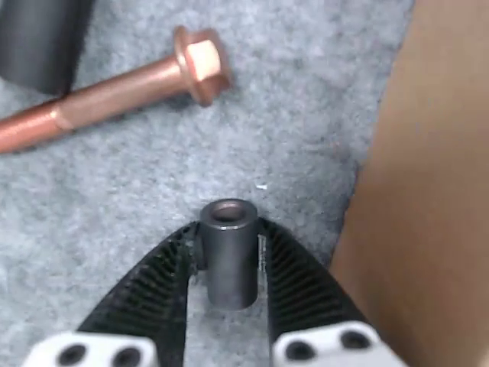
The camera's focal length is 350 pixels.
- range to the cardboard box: 7 centimeters
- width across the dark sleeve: 2 centimeters
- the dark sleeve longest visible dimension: 4 centimeters
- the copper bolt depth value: 9 centimeters
